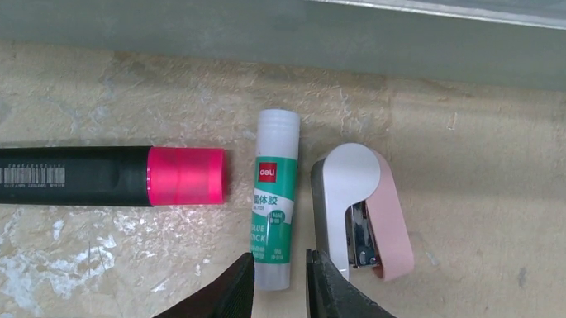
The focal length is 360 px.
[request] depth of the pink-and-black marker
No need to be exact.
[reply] I'd say 153 millimeters.
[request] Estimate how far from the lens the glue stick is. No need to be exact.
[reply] The depth is 161 millimeters.
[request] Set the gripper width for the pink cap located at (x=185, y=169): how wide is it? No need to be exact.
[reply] About 32 millimeters across.
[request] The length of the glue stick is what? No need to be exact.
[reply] around 82 millimeters
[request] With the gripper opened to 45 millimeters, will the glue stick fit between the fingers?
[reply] yes
